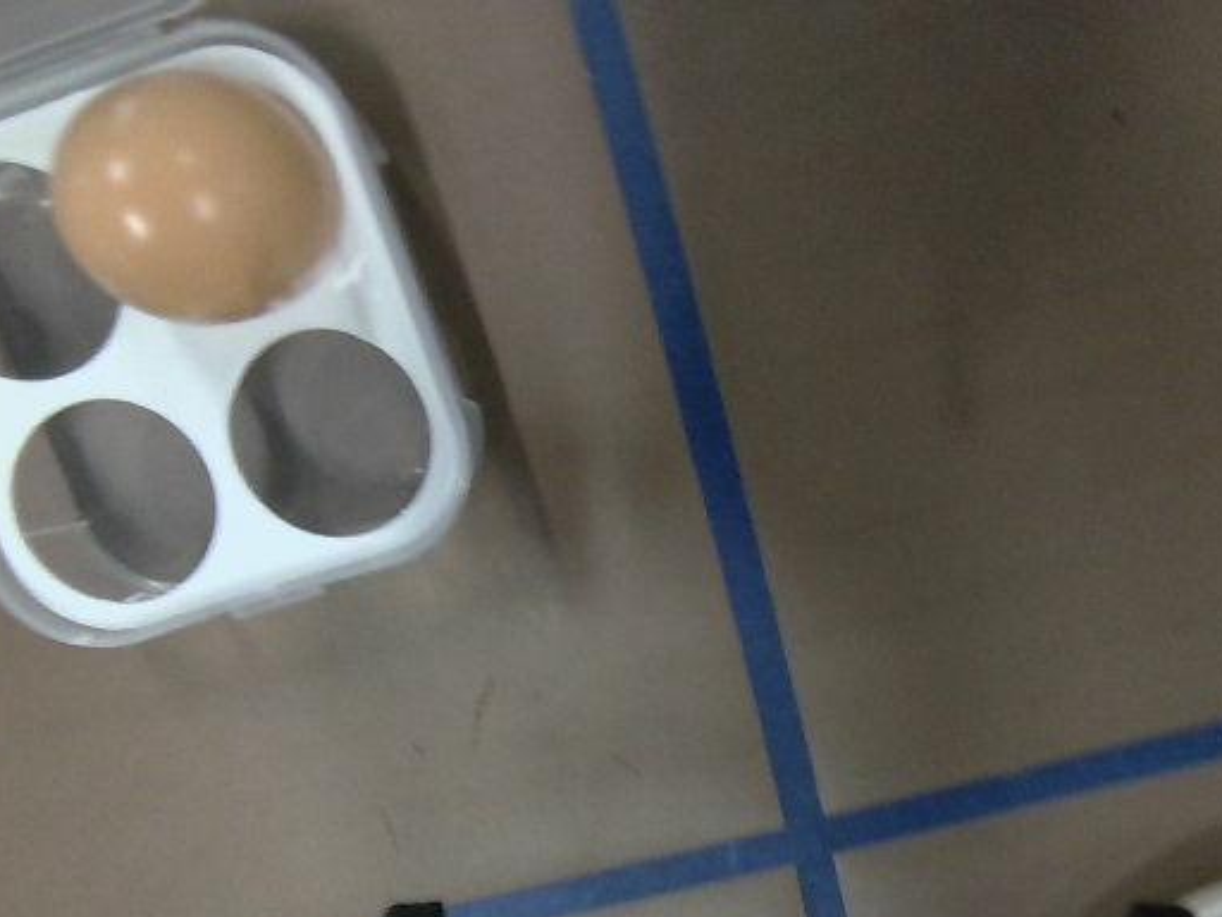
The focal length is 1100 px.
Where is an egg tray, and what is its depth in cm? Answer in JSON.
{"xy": [173, 478], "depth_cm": 24.0}
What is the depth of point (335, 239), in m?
0.20
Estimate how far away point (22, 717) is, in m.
0.26
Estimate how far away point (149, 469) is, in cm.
23.9
